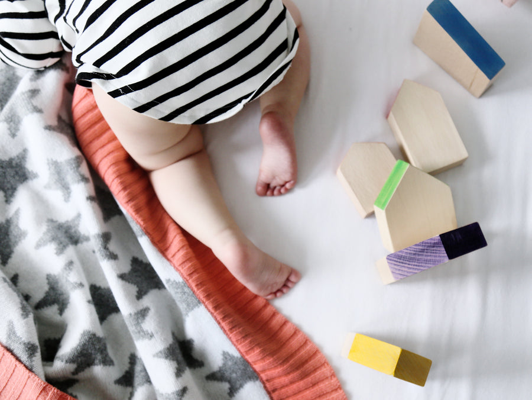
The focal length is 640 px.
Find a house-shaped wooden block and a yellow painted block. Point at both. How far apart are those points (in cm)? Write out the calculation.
House-shaped wooden block: pixel (425, 129), depth: about 75.4 cm
Yellow painted block: pixel (386, 358), depth: about 68.6 cm
Gap in the image plane: about 25.9 cm
Depth gap = 75.4 - 68.6 = 6.8 cm
Straight-line distance = sqrt(gap in the image plane^2 + depth gap^2) = sqrt(25.9^2 + 6.8^2) = 26.8 cm
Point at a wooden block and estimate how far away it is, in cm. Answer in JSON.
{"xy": [431, 253], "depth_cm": 67.8}
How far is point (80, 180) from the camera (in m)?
0.757
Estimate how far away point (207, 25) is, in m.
0.599
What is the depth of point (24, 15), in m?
0.708
